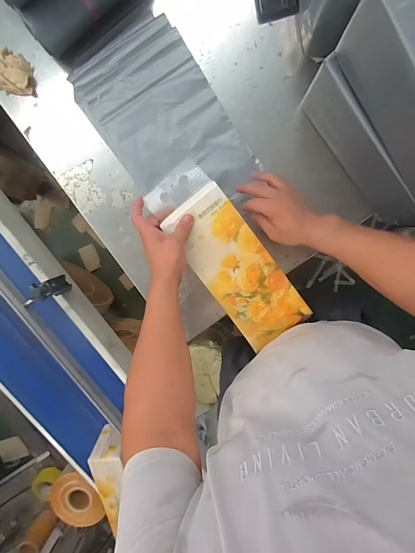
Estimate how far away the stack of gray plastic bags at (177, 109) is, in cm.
58.8
